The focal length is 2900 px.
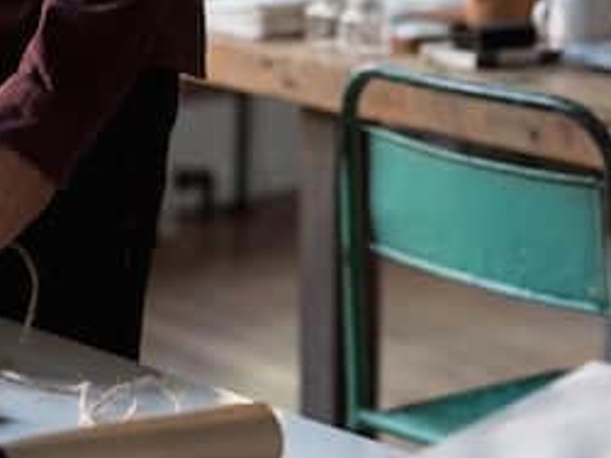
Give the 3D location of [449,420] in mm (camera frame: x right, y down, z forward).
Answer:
(163, 218, 3332)

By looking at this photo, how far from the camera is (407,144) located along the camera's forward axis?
3.27 meters

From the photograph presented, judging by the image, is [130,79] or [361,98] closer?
[130,79]

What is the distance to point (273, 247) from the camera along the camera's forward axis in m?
5.90

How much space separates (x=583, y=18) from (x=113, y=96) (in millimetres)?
1506

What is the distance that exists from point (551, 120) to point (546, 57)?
30 cm

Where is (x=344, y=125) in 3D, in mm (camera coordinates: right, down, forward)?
(44, -119, 3341)

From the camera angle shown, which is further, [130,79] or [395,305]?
[395,305]

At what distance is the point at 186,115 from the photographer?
603 centimetres

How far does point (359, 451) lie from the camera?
78.3 inches

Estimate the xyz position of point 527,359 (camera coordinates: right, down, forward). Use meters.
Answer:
(0.39, 0.23, 5.20)

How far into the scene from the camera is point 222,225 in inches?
239

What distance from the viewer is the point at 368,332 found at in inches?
141

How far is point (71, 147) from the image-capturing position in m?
2.23

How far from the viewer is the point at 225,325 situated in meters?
5.30

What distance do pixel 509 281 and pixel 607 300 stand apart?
0.38 ft

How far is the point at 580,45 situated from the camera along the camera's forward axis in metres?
3.66

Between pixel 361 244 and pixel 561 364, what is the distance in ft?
6.08

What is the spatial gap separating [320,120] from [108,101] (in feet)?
4.87

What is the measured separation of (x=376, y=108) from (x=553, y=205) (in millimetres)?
484

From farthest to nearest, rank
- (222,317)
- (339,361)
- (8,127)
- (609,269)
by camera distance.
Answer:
1. (222,317)
2. (339,361)
3. (609,269)
4. (8,127)

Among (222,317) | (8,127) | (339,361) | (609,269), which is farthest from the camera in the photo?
(222,317)

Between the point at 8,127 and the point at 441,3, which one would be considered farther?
the point at 441,3
